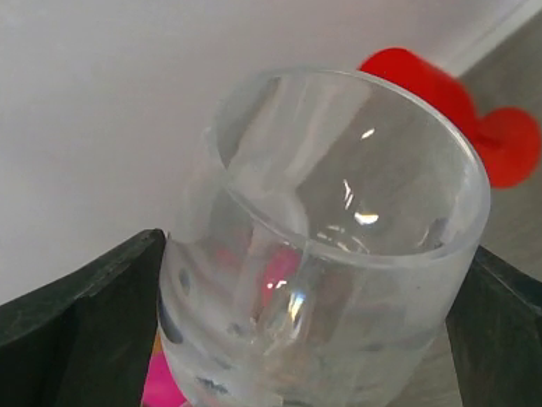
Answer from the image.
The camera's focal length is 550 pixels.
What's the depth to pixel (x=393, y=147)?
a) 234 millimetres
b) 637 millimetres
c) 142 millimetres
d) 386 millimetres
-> c
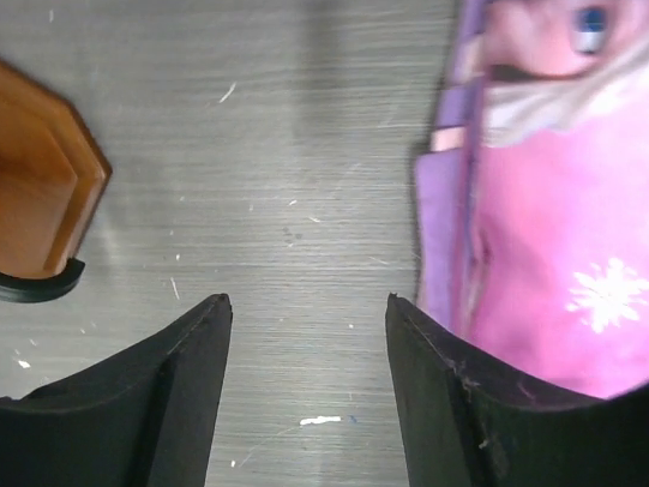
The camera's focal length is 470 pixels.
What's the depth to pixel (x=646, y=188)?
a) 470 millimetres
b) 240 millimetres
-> b
